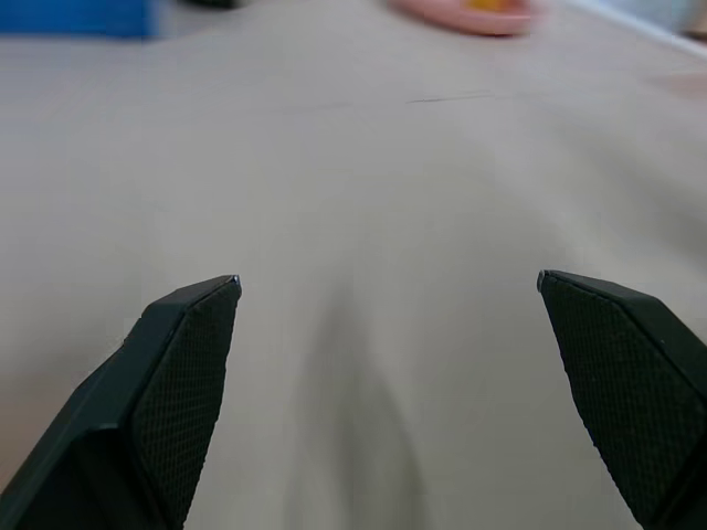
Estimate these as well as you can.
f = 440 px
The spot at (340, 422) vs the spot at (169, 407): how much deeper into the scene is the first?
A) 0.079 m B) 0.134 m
A)

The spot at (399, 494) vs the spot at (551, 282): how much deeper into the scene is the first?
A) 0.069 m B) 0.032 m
B)

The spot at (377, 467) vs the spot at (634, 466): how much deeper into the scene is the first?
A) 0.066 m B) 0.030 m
A)

